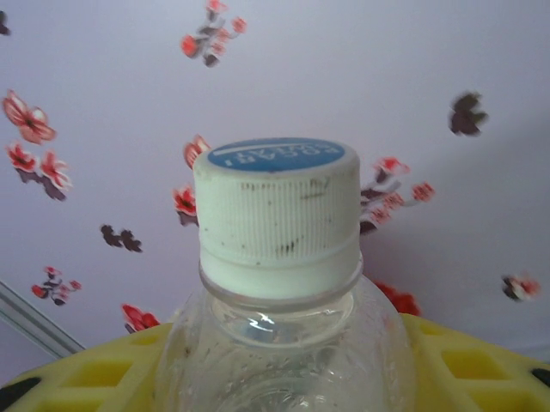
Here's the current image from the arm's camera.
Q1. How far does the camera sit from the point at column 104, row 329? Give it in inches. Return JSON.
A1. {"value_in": 24.6}

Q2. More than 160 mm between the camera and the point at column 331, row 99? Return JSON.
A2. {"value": true}

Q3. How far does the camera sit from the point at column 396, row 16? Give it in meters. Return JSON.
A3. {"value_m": 0.286}

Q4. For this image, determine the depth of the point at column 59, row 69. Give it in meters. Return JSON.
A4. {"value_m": 0.375}

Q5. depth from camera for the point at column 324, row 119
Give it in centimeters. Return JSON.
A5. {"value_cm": 34.6}

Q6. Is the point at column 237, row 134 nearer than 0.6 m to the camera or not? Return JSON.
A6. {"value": true}

